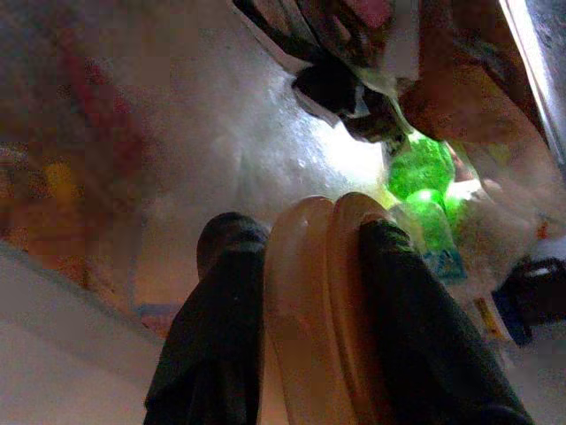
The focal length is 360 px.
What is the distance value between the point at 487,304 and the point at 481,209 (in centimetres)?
11.6

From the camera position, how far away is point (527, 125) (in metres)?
0.253

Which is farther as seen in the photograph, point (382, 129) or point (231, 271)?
point (382, 129)

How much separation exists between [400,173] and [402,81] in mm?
118

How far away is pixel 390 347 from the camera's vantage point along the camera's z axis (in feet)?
0.201

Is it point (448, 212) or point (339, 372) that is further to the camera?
point (448, 212)

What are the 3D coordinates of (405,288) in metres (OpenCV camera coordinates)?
(0.021, 0.013, 0.063)

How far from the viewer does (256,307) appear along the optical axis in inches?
2.54

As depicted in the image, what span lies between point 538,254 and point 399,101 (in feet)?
0.882

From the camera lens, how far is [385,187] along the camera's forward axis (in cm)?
36.1

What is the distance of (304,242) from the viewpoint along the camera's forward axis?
82 millimetres

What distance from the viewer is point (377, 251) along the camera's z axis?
0.074 metres

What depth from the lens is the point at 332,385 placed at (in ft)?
0.205

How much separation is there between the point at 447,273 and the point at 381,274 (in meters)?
0.244

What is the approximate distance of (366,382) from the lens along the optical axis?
0.201 ft

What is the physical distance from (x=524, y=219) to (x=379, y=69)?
21.8 centimetres

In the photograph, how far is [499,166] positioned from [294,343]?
0.989ft

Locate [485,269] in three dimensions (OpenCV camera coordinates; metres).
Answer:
(0.183, 0.053, 0.330)

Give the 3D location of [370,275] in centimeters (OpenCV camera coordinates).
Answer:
(1.7, 1.3, 7.3)

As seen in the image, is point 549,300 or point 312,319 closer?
point 312,319

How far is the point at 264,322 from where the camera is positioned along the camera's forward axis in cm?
7.2
